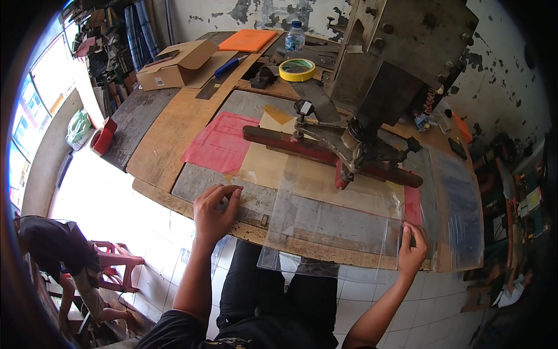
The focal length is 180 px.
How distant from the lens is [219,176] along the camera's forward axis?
1.325 feet

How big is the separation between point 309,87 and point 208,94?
36.1 centimetres

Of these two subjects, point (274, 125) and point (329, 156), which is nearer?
point (329, 156)

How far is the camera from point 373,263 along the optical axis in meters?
0.343

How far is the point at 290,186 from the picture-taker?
40.4 cm

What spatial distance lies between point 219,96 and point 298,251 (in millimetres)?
521

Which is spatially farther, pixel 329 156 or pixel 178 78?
pixel 178 78

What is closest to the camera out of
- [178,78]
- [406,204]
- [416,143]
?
[416,143]

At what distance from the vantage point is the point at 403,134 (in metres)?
0.533

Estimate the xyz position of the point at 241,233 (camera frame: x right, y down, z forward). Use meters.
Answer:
(-0.089, 0.128, 0.356)

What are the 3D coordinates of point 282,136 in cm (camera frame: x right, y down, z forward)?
(-0.3, -8.1, 39.5)

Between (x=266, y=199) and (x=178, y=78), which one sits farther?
(x=178, y=78)

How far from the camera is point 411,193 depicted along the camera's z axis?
1.391 ft

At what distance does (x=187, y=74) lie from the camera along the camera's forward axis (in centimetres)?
52.0

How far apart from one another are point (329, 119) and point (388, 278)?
1.231ft

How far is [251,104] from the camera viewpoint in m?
0.524

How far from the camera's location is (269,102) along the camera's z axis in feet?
1.756

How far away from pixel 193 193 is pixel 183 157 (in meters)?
0.112

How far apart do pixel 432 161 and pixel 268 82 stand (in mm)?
670

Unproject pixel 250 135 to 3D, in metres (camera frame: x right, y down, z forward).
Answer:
(-0.079, -0.088, 0.405)

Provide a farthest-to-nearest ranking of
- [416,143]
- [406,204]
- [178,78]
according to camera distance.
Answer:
[178,78], [406,204], [416,143]

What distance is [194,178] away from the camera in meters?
0.396

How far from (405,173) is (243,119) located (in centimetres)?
46.9
